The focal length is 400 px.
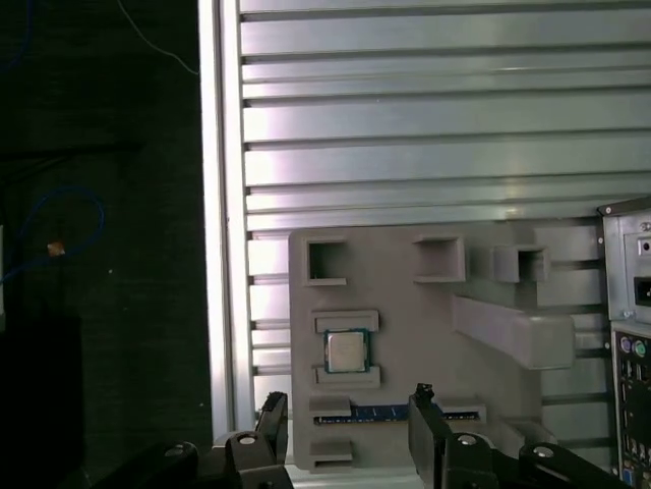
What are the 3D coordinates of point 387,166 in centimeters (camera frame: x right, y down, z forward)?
(5.7, -7.5, 36.3)

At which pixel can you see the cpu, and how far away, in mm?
(347, 352), 337 mm

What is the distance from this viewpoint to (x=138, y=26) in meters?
1.235

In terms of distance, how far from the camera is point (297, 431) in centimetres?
34.9

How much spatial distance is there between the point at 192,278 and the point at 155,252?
0.140m

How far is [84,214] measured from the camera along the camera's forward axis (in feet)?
3.996

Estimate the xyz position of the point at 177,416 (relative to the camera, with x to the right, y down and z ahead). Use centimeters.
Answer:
(-43.8, 49.6, 119.7)

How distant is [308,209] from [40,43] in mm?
1374

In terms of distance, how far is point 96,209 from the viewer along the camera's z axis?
1219mm

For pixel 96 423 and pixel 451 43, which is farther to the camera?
pixel 96 423

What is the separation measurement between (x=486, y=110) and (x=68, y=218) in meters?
1.260

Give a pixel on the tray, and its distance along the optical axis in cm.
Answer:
(426, 305), 35.3 cm

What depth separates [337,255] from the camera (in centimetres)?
35.4

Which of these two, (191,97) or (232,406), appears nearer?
(232,406)

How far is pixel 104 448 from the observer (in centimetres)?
119.3

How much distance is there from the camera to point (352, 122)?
364 mm

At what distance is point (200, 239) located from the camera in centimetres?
121.3

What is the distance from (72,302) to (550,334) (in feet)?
4.373

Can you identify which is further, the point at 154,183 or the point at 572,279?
the point at 154,183
